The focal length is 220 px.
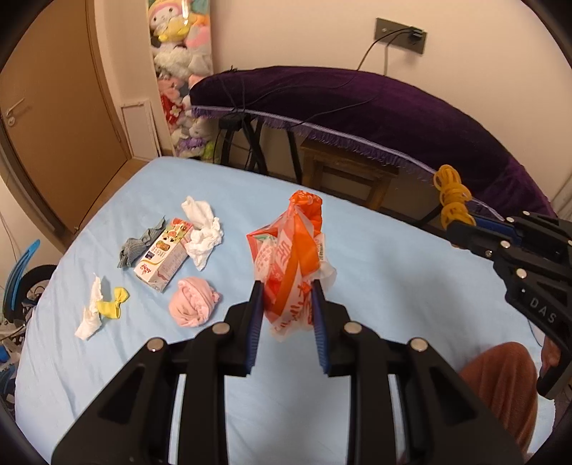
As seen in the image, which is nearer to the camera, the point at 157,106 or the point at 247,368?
the point at 247,368

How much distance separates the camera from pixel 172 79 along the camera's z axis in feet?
1.970

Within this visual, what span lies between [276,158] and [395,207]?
0.640 m

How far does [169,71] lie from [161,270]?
2.476 ft

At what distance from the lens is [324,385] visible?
0.233 m

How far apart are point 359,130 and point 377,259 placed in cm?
33.4

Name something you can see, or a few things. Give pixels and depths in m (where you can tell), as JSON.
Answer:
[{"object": "small carton", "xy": [164, 259], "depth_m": 0.293}, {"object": "brown door", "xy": [54, 107]}, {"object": "pink cloth ball", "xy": [193, 302], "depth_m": 0.261}, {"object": "stand", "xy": [255, 146], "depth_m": 0.652}, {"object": "white crumpled tissue", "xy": [202, 233], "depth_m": 0.334}, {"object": "light blue bed", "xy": [393, 272], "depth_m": 0.332}]

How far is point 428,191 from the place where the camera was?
0.836 m

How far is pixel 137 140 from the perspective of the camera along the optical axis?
129.5cm

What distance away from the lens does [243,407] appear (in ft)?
0.694

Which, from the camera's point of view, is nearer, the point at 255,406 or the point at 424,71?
the point at 255,406

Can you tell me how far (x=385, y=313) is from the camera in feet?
0.954

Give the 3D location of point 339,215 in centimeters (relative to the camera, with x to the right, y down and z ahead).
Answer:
(9.7, -3.3, 40.6)

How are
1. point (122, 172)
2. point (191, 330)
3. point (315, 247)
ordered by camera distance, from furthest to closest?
1. point (122, 172)
2. point (191, 330)
3. point (315, 247)

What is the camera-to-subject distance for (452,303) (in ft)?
0.957

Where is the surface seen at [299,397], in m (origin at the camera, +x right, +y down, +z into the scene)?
(0.015, 0.210, 0.223)

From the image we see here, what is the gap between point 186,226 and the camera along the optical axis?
329 mm

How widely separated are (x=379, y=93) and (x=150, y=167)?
649 mm
